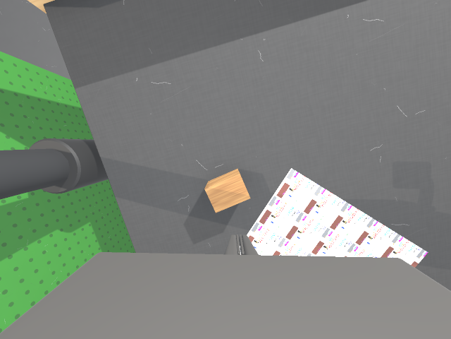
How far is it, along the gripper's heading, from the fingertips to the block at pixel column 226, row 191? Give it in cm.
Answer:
Still 11.3 cm.
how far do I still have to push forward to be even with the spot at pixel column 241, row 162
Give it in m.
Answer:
Looks like 0.163 m.
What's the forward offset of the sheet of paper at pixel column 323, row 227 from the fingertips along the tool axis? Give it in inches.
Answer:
6.5 in.
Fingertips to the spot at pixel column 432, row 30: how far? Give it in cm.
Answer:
Estimated at 41.8 cm.
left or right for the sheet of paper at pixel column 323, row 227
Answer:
For the sheet of paper at pixel column 323, row 227, it's right.
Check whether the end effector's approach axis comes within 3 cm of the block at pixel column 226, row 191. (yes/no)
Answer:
Yes.
